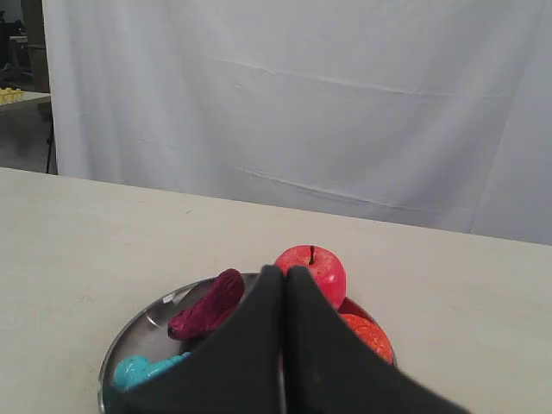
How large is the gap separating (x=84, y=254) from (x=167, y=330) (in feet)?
0.810

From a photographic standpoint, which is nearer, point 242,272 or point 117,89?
point 242,272

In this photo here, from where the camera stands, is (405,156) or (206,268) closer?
(206,268)

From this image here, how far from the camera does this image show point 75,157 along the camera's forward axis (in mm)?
1190

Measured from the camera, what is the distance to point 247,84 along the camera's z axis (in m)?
1.071

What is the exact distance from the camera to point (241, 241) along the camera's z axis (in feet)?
2.049

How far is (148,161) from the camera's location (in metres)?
1.201

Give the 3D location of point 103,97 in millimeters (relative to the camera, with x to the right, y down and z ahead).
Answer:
(-463, -249, 1153)

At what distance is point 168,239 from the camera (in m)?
0.630

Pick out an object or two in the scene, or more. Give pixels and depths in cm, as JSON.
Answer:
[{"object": "bone", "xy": [138, 371], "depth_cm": 35.6}, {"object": "plate", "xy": [142, 323], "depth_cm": 43.6}]

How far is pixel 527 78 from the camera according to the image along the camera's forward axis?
87.1cm

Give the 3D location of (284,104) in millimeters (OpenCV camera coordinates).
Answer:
(23, -212, 1065)

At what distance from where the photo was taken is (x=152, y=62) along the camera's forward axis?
110.7 centimetres

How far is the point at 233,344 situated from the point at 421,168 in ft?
3.305

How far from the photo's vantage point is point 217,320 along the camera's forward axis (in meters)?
0.447

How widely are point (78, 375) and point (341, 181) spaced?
0.807m

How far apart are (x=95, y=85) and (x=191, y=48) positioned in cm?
28.5
